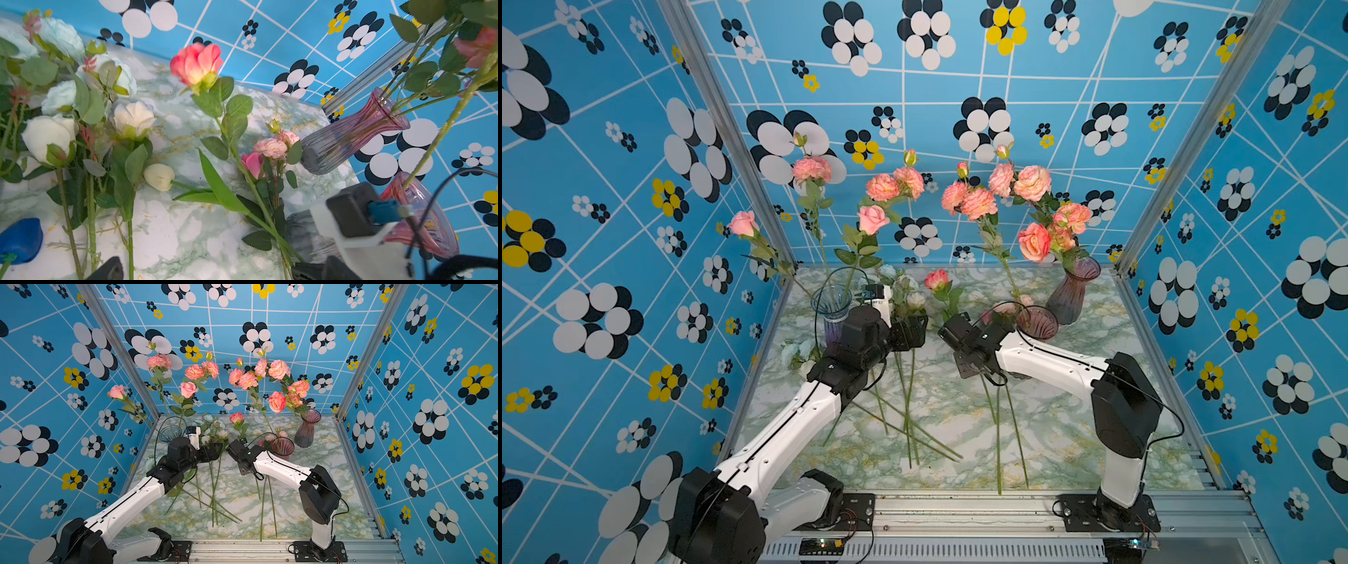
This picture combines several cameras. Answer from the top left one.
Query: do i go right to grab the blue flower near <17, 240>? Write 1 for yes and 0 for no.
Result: 0
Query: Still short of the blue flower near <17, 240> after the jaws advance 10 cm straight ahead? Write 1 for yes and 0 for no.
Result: 0
